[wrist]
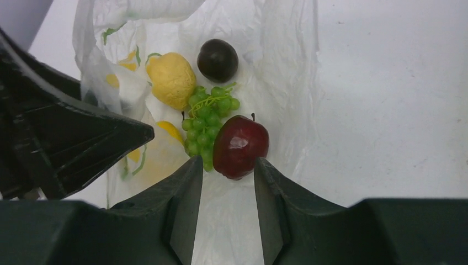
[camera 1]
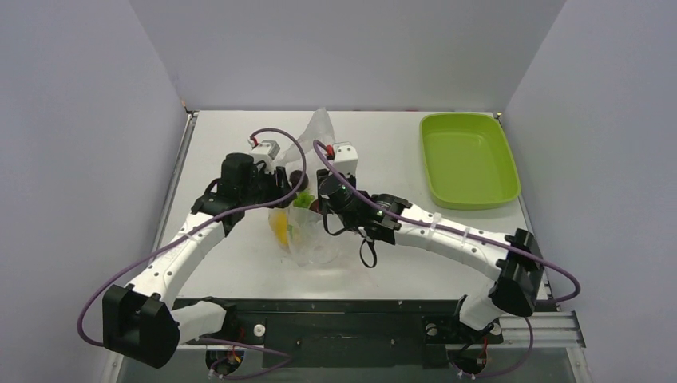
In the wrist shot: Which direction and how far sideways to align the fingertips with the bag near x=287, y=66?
9 centimetres right or so.
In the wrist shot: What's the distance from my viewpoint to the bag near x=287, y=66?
About 39 centimetres.
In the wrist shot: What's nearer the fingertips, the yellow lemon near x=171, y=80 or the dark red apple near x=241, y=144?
The closer one is the dark red apple.
